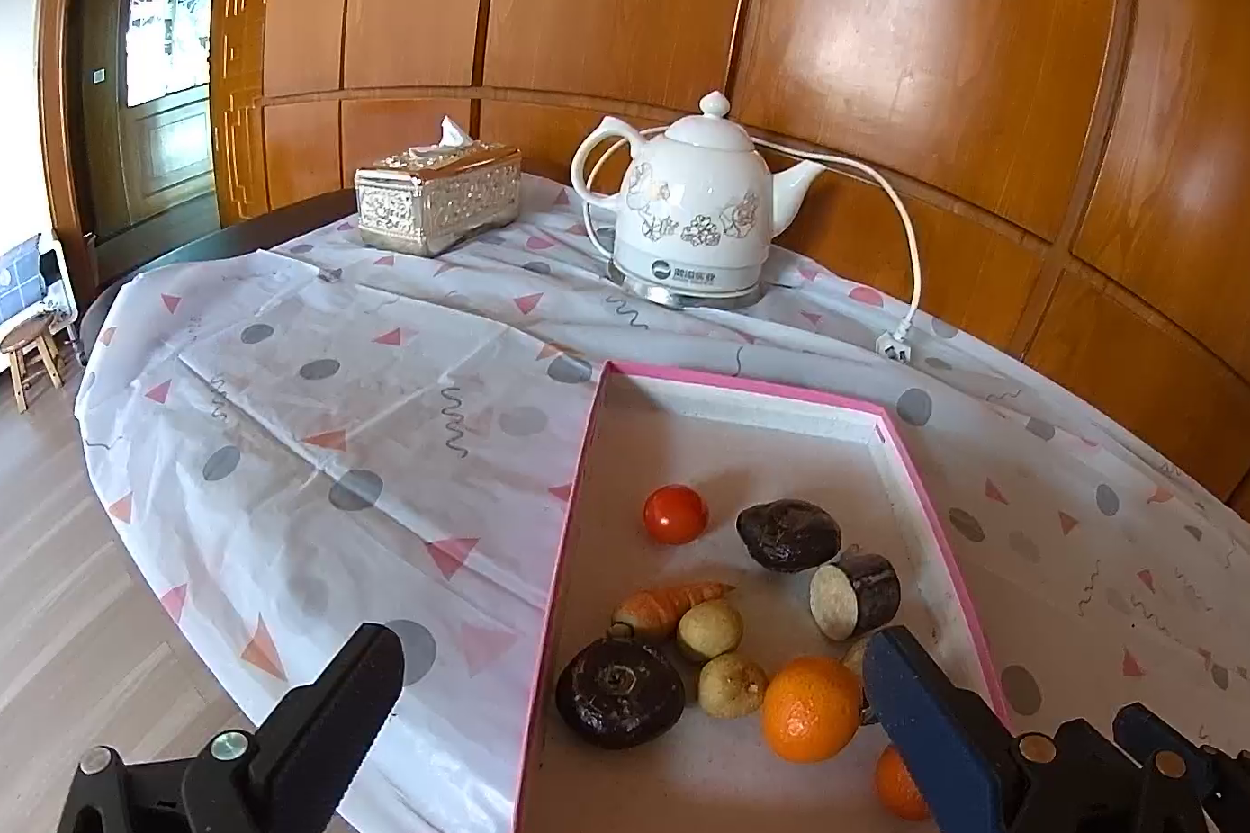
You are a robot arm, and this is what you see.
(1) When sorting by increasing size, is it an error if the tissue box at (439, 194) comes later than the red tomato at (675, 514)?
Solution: No
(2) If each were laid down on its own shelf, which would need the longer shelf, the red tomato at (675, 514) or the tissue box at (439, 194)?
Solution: The tissue box
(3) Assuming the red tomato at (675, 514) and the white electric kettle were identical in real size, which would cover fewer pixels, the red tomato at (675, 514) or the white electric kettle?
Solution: The white electric kettle
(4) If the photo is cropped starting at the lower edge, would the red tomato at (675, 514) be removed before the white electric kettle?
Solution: Yes
